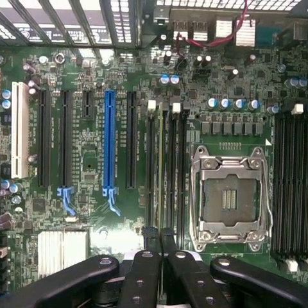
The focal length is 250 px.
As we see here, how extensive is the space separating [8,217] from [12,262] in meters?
0.04

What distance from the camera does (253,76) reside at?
248mm

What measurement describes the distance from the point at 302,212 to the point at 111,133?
20.2 centimetres

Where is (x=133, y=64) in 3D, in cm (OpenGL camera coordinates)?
(-2.0, 8.5, -24.1)

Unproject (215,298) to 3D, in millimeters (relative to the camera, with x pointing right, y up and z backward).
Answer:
(18, -43, -74)

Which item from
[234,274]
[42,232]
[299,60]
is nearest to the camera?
[234,274]

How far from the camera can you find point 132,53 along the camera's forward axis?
24.1 cm

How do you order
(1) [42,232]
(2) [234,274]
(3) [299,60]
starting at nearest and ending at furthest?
1. (2) [234,274]
2. (1) [42,232]
3. (3) [299,60]

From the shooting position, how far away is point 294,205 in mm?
249

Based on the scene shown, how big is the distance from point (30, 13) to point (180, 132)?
0.504ft

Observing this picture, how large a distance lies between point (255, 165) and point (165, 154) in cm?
8.7

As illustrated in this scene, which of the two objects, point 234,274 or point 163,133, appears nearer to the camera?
point 234,274

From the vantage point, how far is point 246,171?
0.794 ft

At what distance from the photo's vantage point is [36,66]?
0.23m

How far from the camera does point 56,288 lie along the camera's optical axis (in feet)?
0.26

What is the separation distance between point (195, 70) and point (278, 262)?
0.659 ft

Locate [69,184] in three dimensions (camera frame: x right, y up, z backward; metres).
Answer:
(-0.079, -0.029, -0.234)

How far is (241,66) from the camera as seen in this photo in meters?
0.25

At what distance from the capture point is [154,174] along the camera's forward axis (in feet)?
0.79

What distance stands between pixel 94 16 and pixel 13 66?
0.10 m

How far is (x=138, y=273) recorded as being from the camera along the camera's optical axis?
91 millimetres

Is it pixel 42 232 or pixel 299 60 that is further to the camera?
pixel 299 60

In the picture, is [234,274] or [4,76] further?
[4,76]
